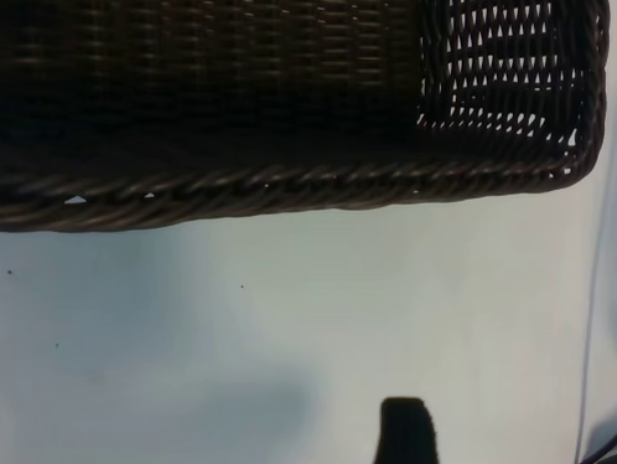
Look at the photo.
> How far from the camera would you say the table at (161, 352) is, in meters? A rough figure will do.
0.30 m.
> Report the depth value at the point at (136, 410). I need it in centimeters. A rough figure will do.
29 cm.
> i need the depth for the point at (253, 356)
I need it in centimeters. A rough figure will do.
33 cm.
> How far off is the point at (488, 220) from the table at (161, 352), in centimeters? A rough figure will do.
24 cm.
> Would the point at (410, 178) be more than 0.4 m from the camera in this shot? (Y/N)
N.
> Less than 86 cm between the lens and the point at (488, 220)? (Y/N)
Y.
